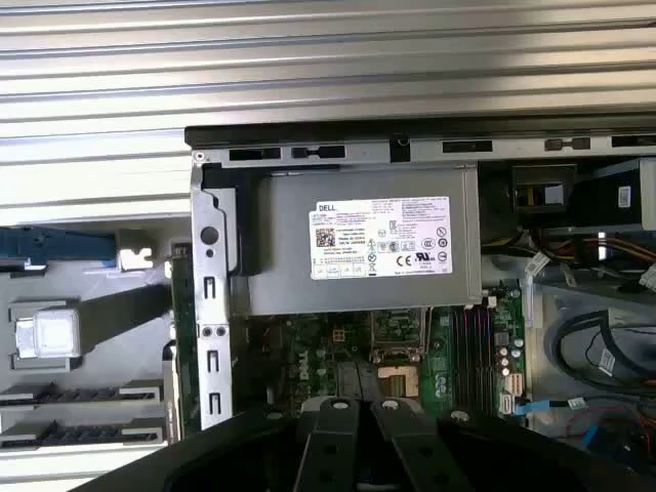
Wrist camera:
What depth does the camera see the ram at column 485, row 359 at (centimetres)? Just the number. 36.3
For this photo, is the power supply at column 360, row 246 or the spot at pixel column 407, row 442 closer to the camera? spot at pixel column 407, row 442
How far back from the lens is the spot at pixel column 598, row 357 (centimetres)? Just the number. 37.7
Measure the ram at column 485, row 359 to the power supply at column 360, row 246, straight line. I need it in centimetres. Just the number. 21.2
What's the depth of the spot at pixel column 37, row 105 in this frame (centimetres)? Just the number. 37.5
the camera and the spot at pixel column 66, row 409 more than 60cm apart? No.
